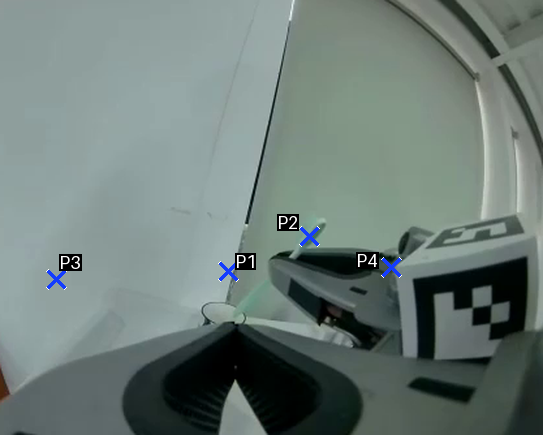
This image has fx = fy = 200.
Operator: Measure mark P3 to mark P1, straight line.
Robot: 41.2 cm
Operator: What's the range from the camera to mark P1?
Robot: 37.7 cm
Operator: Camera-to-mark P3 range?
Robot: 27.2 cm
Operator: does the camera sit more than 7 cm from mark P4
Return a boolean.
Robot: true
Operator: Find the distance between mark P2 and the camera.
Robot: 17.5 cm
